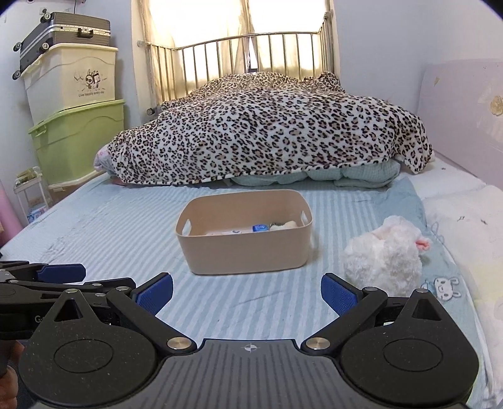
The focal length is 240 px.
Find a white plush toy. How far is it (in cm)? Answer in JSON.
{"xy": [384, 256], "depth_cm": 37.5}
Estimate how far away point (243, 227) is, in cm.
67.6
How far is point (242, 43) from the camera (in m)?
1.70
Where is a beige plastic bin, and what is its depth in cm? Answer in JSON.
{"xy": [245, 249], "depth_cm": 47.7}
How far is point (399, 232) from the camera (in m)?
0.36
